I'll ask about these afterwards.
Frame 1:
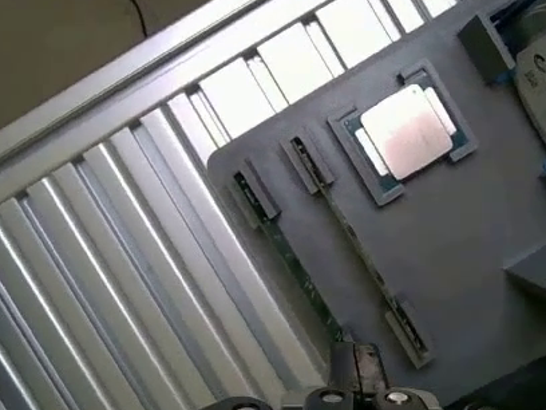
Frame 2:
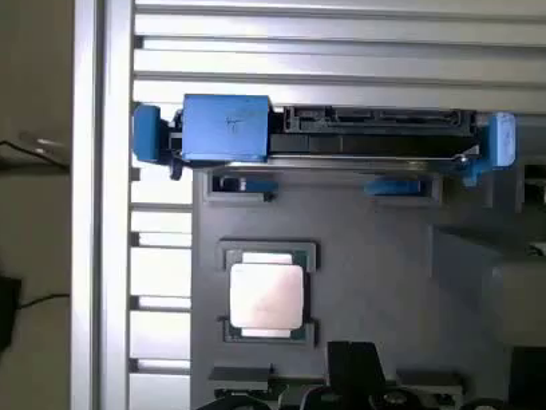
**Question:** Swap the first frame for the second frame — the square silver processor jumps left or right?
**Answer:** left

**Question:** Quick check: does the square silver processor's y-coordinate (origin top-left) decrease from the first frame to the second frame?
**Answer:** no

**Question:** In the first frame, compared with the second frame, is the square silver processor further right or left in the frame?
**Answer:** right

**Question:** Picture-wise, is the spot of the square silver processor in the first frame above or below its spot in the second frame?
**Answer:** above

